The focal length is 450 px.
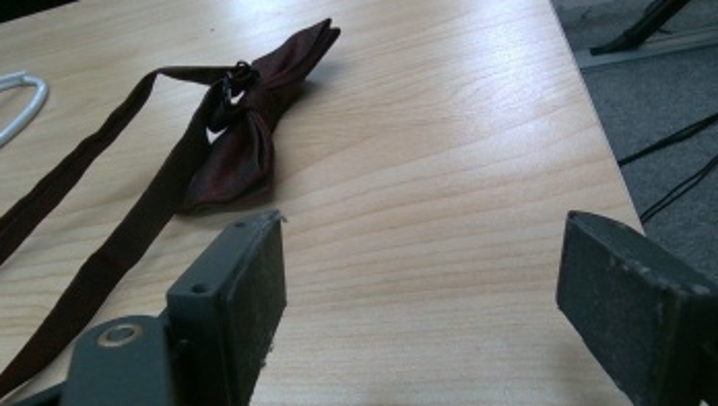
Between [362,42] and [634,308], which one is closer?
[634,308]

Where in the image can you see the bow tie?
(250, 124)

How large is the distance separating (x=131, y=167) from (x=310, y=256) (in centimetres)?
13.6

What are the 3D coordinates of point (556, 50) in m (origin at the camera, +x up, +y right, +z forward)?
(0.068, 0.088, 0.197)

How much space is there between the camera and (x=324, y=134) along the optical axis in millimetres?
208

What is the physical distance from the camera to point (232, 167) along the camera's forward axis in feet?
0.62

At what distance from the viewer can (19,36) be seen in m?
0.50

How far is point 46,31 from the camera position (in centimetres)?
47.8

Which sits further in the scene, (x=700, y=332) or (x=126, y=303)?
(x=126, y=303)

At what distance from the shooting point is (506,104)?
0.601 ft

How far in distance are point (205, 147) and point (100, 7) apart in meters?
0.39

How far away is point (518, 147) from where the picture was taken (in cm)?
16.5

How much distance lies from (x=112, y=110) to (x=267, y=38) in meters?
0.11

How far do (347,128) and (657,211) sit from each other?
894 millimetres

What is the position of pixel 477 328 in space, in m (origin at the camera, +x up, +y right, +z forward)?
(-0.035, 0.033, 0.123)

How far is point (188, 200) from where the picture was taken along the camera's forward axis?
185 mm

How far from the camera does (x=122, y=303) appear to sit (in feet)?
0.57

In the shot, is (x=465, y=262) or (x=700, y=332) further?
(x=465, y=262)
